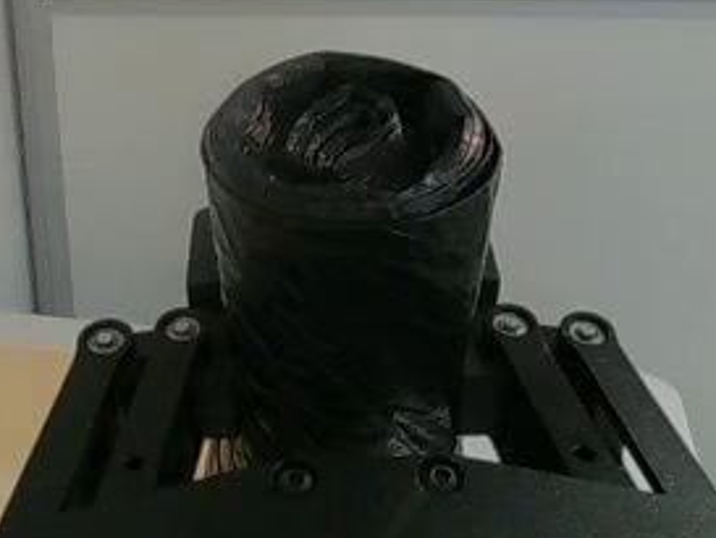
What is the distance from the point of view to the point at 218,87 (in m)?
0.85

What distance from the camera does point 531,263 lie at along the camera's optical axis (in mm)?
879

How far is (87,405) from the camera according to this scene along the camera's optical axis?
14.2 cm

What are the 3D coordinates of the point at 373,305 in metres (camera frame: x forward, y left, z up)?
(0.141, -0.002, -0.005)

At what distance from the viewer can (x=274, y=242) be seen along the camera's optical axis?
0.451 feet

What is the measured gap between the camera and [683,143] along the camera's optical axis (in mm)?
822

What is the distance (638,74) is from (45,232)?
1.735ft

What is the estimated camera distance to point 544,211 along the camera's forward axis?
858 millimetres

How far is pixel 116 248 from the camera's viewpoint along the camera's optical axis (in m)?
0.92

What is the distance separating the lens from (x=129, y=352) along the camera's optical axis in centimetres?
15.1

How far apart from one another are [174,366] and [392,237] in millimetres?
37

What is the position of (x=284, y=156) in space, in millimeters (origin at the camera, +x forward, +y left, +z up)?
(141, 10, 16)

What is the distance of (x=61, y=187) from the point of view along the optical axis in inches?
35.74

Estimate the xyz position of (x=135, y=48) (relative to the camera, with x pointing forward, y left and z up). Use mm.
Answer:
(845, 186, 184)

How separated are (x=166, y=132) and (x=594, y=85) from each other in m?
0.36
